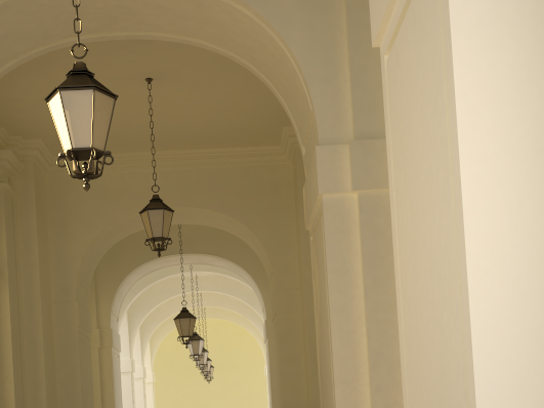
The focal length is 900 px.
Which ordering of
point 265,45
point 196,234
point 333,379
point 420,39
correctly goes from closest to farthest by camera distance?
point 420,39, point 333,379, point 265,45, point 196,234

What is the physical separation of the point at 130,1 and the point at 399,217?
517 centimetres

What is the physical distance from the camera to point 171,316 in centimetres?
3378

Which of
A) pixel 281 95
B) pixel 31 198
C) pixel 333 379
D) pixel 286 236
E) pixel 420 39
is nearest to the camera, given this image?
pixel 420 39

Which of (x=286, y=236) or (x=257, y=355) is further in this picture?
(x=257, y=355)

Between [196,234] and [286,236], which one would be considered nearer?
[286,236]

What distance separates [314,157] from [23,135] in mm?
8465

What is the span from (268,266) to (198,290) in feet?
43.7

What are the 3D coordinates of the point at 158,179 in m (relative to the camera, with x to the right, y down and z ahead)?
(-2.06, -0.41, 16.76)

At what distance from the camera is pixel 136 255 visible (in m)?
21.0

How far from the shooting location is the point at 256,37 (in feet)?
29.1

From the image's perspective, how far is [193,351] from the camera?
2375 centimetres

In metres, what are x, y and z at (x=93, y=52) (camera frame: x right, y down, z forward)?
(-2.34, -1.92, 12.45)

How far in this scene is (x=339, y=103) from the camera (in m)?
8.22

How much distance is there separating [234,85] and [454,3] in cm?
1044

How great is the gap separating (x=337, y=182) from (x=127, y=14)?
2.81 m

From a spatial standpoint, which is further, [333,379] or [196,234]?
[196,234]

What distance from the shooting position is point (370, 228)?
7862 mm

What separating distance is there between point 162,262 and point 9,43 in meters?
12.8

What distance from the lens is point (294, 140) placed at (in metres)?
15.9

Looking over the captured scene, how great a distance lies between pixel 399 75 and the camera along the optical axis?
4511 millimetres

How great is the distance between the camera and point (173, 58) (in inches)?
504

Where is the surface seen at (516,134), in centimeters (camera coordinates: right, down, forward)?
(90, -25, 344)
